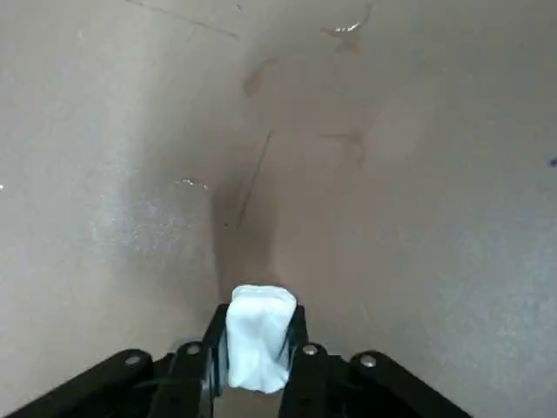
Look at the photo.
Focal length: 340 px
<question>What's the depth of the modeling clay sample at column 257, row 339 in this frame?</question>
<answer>13.5 centimeters.</answer>
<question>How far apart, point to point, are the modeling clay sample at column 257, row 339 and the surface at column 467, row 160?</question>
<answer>11.2 centimeters.</answer>
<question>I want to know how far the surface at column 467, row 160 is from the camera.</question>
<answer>13.8 centimeters.</answer>
